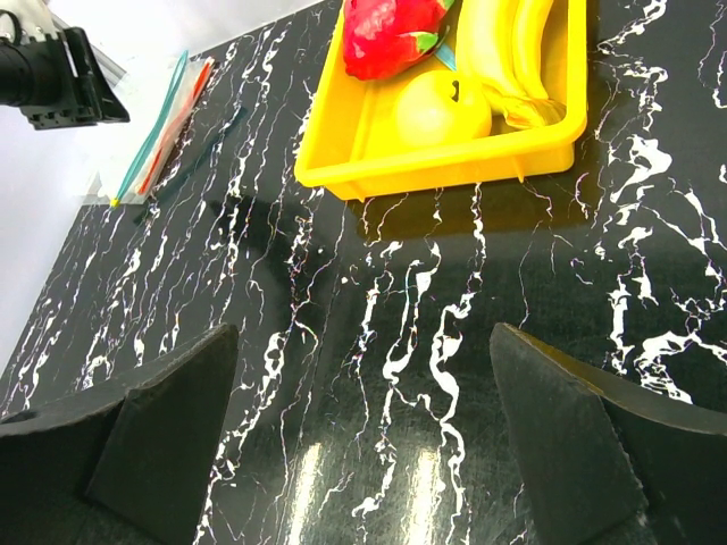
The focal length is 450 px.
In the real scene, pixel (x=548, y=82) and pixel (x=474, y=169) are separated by 0.114 m, point to point.
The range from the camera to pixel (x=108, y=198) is 0.735 m.
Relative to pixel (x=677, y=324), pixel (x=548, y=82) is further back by 0.112 m.
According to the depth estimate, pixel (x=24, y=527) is 0.061 m from the camera.
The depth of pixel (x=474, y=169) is 0.353 m.
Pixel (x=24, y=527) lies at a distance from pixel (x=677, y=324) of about 0.317 m.
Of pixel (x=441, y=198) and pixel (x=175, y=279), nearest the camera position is pixel (x=441, y=198).
